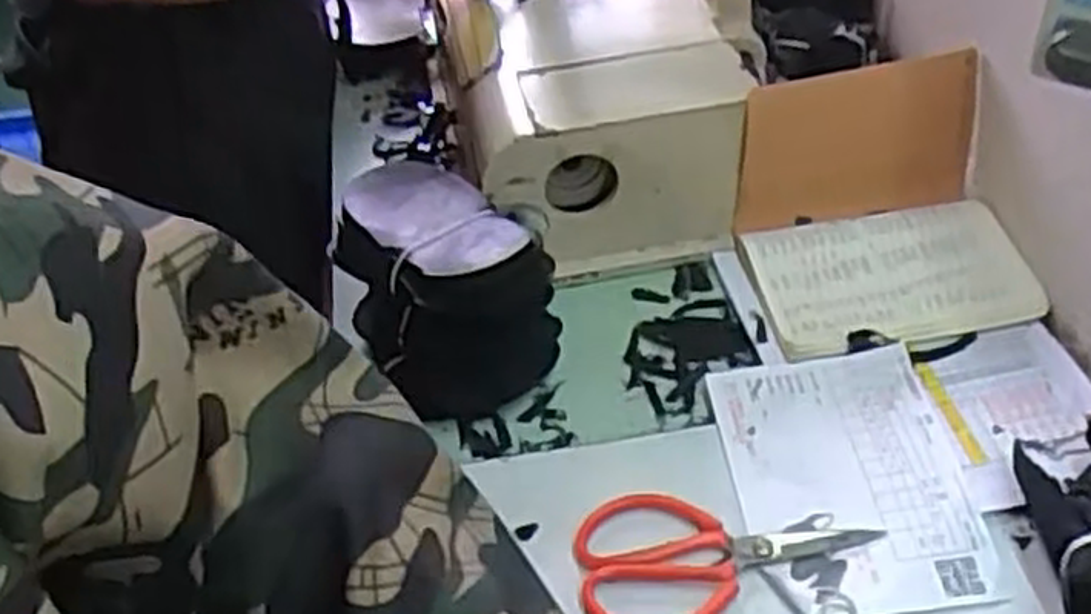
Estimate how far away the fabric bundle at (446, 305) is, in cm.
84.4
